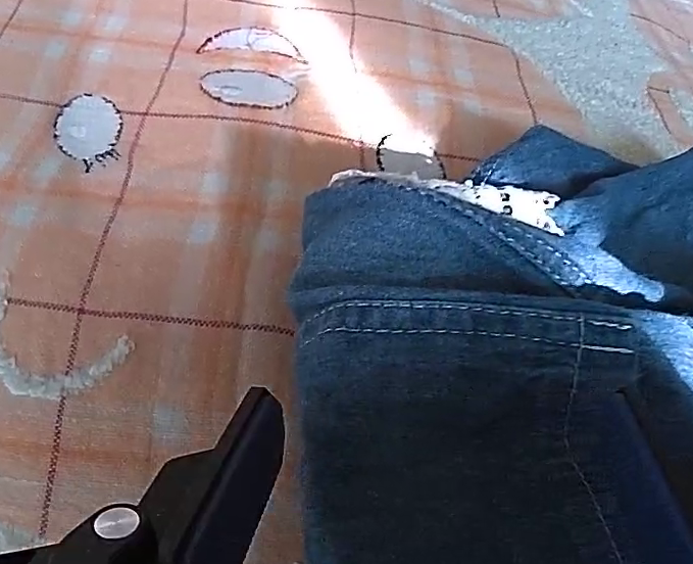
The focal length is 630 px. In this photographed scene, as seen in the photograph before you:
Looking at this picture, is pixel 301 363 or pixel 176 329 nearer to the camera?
pixel 301 363

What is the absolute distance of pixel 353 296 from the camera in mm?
132

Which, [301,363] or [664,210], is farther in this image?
[664,210]

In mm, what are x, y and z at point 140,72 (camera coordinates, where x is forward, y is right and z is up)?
(217, -79, 76)

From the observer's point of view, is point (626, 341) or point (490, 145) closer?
point (626, 341)

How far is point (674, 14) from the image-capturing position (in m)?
0.347

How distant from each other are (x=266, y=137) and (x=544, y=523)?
15.4 cm

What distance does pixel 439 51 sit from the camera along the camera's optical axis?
0.853ft

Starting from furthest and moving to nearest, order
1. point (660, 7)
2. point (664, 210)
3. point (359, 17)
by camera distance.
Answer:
point (660, 7) → point (359, 17) → point (664, 210)

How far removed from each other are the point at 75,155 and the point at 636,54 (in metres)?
0.279

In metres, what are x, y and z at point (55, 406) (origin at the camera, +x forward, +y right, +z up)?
(0.146, -0.075, -0.032)

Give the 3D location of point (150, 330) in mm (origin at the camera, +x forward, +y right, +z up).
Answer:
(163, -53, -13)

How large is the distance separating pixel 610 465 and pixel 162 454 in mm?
103

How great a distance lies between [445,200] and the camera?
0.143m

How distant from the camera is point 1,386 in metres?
0.145

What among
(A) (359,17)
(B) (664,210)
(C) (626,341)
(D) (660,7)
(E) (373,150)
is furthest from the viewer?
(D) (660,7)

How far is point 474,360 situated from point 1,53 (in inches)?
8.26

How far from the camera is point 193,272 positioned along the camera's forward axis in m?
0.176

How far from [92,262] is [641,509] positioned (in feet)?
0.495

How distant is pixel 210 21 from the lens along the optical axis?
242 millimetres

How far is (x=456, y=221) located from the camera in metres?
0.141

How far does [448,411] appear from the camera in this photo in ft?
0.405

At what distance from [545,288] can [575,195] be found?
0.196 ft
